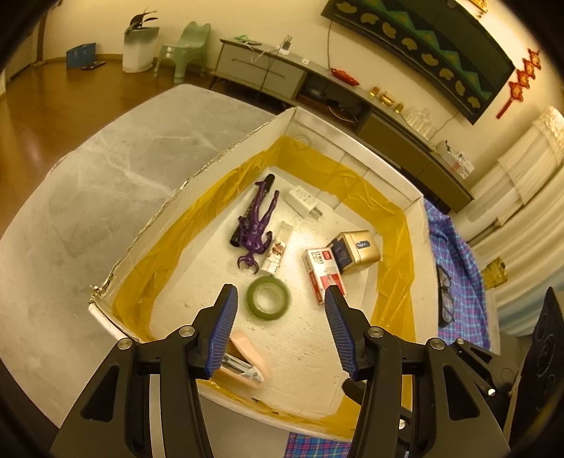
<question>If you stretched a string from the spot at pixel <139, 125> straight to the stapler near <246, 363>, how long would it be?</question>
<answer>40.9 cm</answer>
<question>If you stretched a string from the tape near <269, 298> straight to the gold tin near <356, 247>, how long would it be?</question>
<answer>12.0 cm</answer>
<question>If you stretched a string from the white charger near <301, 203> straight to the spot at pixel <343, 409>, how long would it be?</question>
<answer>26.8 cm</answer>
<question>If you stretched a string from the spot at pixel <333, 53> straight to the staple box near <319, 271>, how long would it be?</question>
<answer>163.6 cm</answer>
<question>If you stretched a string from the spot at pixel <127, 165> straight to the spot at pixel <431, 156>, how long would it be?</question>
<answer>169.1 cm</answer>
